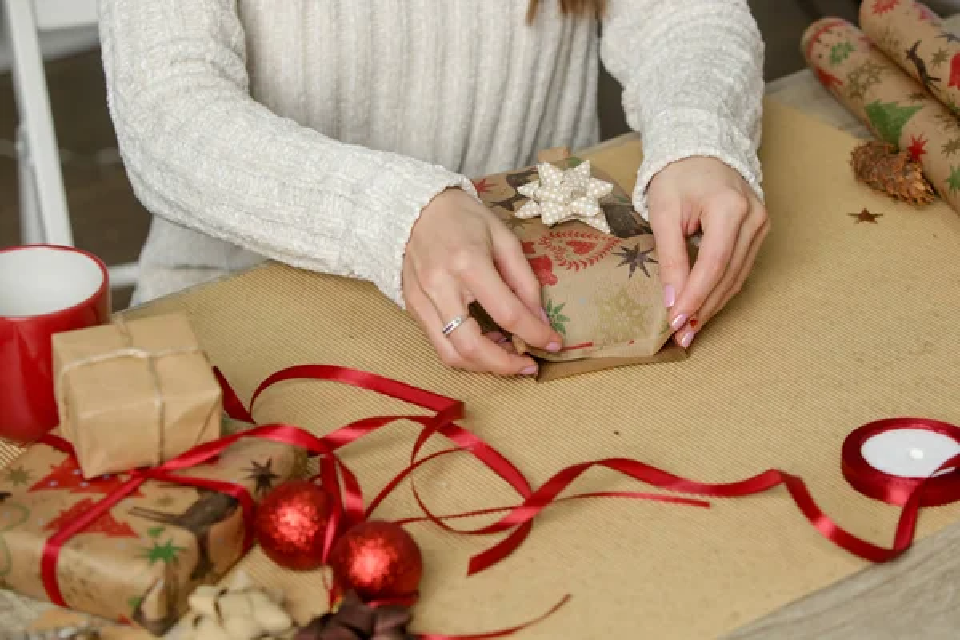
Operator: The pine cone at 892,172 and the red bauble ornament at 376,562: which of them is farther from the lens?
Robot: pine cone
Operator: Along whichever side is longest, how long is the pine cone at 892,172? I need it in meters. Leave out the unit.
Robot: 0.08
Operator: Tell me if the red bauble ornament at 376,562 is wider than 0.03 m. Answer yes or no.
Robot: yes
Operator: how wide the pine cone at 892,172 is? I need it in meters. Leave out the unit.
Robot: 0.04
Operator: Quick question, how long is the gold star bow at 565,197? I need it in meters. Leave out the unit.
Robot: 0.07
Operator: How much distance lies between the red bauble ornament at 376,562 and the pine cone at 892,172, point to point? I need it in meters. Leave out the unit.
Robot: 0.67
